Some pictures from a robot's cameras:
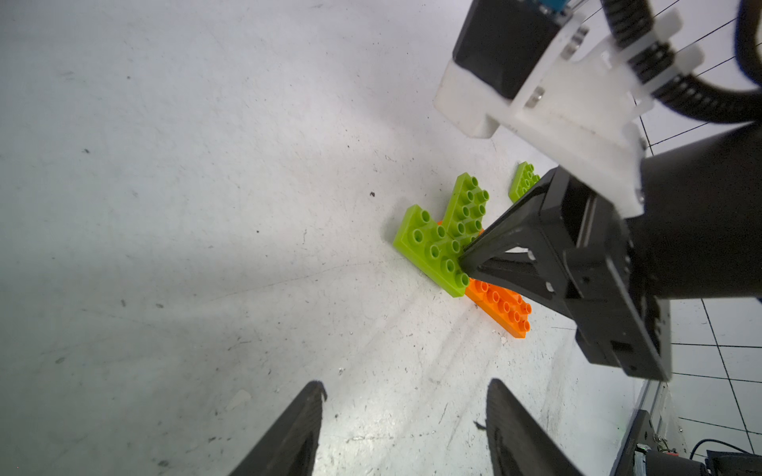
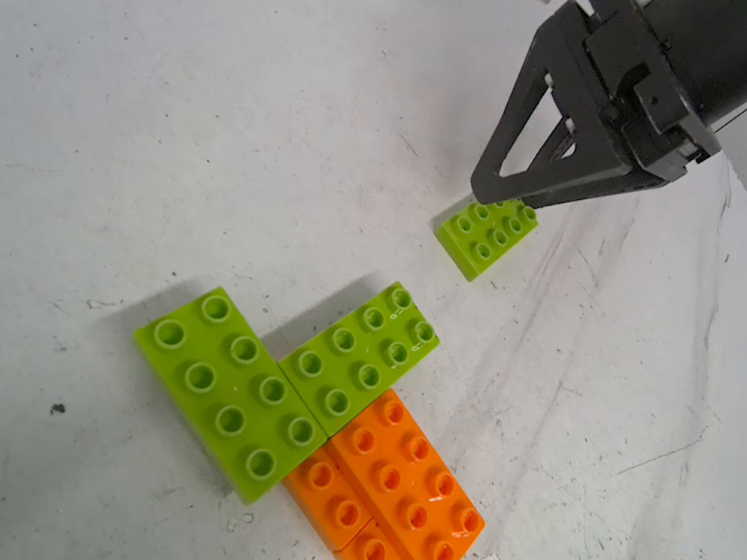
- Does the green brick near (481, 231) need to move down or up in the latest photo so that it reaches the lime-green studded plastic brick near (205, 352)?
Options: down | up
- down
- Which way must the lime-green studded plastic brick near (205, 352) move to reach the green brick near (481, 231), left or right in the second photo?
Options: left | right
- right
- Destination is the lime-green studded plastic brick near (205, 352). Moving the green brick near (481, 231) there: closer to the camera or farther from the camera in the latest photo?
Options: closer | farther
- closer
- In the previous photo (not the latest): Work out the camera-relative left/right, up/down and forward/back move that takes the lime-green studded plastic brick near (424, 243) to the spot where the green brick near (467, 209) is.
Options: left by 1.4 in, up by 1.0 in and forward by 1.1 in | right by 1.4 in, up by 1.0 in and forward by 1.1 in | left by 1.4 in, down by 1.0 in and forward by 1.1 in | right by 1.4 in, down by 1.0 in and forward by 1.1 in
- right by 1.4 in, up by 1.0 in and forward by 1.1 in
